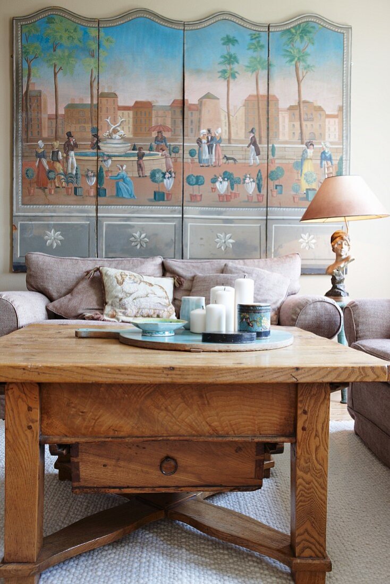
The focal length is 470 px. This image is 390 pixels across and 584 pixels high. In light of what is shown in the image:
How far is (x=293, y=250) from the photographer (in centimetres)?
335

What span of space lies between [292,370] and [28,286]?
7.37ft

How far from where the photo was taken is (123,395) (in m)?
1.05

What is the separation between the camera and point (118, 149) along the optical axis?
3293 millimetres

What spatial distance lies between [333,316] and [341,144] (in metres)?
1.58

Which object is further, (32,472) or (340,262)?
(340,262)

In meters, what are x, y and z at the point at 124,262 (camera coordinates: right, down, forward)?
(-0.44, -0.18, 2.92)

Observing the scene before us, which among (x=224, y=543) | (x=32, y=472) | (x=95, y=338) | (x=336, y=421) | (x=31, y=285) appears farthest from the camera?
(x=31, y=285)

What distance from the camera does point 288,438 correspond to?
3.54 ft

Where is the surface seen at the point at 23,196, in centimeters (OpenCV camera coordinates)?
(-119, -66, 328)

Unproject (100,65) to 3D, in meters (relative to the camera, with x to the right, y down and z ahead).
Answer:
(-0.65, -1.57, 3.26)

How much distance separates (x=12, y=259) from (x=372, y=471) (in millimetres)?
2627

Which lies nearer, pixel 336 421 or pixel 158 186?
pixel 336 421

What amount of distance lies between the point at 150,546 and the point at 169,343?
21.0 inches

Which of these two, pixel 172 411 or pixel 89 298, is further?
pixel 89 298

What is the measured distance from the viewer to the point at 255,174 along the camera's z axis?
332cm

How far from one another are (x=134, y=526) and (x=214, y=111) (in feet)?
9.20

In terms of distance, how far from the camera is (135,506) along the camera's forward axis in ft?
4.42

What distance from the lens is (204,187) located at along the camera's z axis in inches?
130

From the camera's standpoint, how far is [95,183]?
3285mm

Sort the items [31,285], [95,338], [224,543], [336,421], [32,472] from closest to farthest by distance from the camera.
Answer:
[32,472], [224,543], [95,338], [336,421], [31,285]

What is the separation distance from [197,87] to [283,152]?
0.75m

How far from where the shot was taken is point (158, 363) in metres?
1.02
